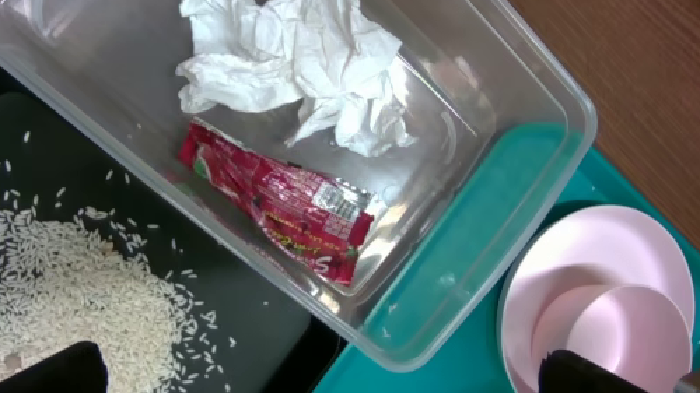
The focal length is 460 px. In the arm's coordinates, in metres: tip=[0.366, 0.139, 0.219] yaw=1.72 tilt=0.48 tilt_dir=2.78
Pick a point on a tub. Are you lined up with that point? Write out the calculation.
Tub: pixel (534, 108)
Spot straight below the gripper: (258, 264)
Offset right in the image ≈ 0.170 m
Offset up in the image ≈ 0.088 m
Image right, in the arm's axes = (cos(yaw), sin(yaw)) = (cos(1.72), sin(1.72)) = (-0.149, 0.989)
Image up, in the arm's axes = (-sin(yaw), cos(yaw)) = (-0.989, -0.149)
Move = offset right · image right + offset up · image up = 0.170 · (-0.149, 0.989) + 0.088 · (-0.989, -0.149) = (-0.112, 0.155) m
Target = tip + move = (0.366, 0.139) + (-0.112, 0.155) = (0.254, 0.294) m
Distance to move = √((-0.112)² + 0.155²) = 0.191 m
Lined up (within 0.02 m)? 0.191 ≥ 0.02, so no
